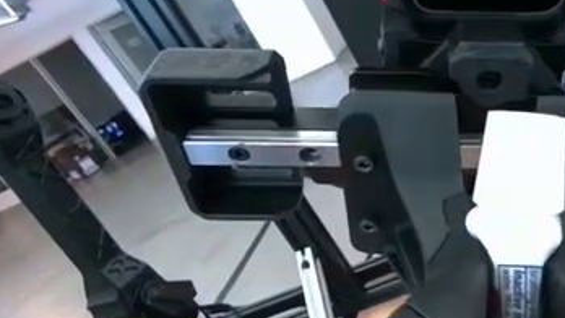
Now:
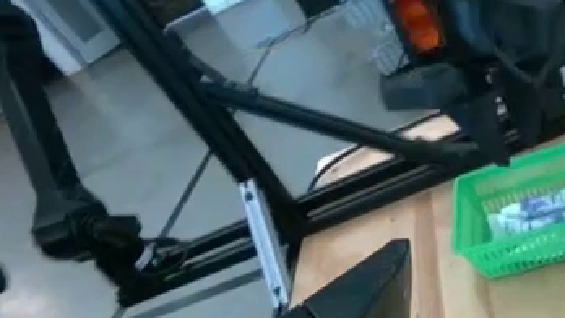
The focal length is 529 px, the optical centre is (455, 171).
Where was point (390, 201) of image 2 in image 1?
hidden
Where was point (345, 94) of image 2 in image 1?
hidden
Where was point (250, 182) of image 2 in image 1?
[308, 250]
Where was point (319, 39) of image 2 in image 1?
hidden
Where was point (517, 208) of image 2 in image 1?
out of view
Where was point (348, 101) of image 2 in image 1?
hidden
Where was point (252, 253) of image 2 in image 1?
out of view
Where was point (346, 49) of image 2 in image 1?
hidden
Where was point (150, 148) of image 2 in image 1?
hidden
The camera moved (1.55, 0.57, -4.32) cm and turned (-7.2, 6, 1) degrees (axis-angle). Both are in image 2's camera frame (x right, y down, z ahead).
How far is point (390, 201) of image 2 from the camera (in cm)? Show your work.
Same point in image 1: hidden, so can't triangulate
Estimated depth ~ 66.8 cm
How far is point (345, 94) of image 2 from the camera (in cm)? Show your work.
Same point in image 1: hidden, so can't triangulate
Estimated depth ~ 317.2 cm
